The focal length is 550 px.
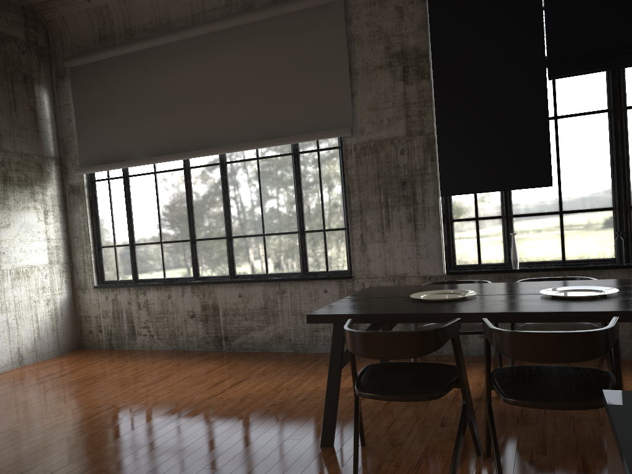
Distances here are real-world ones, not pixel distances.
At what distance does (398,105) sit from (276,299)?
2.94 m

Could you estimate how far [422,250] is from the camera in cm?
655

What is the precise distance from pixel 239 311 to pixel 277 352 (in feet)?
2.55

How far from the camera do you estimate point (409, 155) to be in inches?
257

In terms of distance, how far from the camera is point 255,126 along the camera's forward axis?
7.23 meters

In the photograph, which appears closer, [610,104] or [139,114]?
[610,104]

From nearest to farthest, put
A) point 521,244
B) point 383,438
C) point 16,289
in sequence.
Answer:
point 383,438
point 521,244
point 16,289

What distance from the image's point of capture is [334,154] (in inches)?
275

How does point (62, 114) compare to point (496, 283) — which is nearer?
point (496, 283)

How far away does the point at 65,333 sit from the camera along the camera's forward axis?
27.8ft

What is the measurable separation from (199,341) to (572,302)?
5.48 metres

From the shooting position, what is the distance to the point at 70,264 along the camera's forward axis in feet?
28.4

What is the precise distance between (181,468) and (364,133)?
14.5 ft

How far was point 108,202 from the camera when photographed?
847cm

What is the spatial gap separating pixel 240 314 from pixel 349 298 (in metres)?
3.12

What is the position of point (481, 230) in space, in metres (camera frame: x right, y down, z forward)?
(1.93, -0.28, 6.36)

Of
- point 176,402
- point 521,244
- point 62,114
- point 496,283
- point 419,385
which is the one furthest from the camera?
point 62,114

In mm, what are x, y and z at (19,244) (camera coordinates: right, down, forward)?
(-4248, -151, 7835)

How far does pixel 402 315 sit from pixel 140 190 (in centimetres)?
565

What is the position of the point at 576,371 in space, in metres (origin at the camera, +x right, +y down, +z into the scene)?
(1.66, 0.74, 3.48)

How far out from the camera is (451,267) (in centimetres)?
649

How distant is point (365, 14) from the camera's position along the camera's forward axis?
21.6 ft

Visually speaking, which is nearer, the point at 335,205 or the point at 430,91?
the point at 430,91
